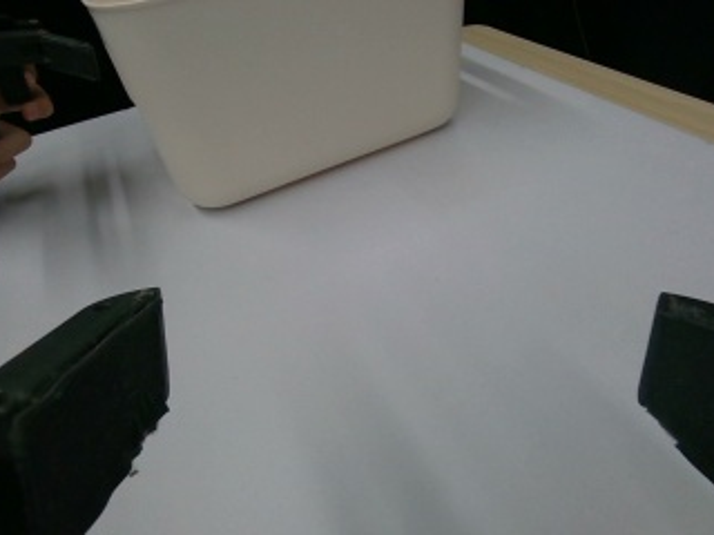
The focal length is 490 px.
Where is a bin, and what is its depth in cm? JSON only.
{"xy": [295, 76], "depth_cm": 32.3}
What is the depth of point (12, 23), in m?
0.349
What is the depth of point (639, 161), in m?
0.341
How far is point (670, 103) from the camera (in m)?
0.426
